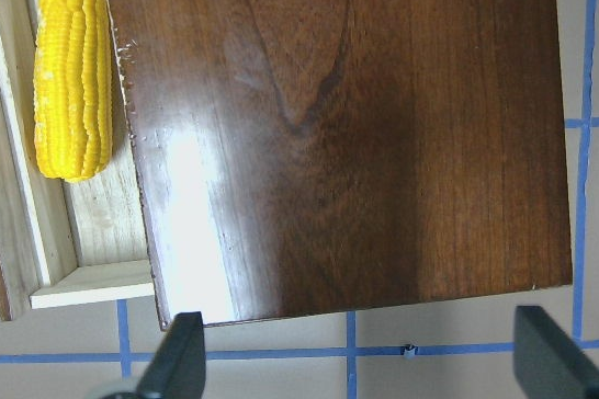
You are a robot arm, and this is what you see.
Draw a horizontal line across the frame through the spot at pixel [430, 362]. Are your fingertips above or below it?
above

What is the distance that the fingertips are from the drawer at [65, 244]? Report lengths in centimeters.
31.6 cm

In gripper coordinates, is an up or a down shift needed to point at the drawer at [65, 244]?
down

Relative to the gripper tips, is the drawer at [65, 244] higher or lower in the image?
higher

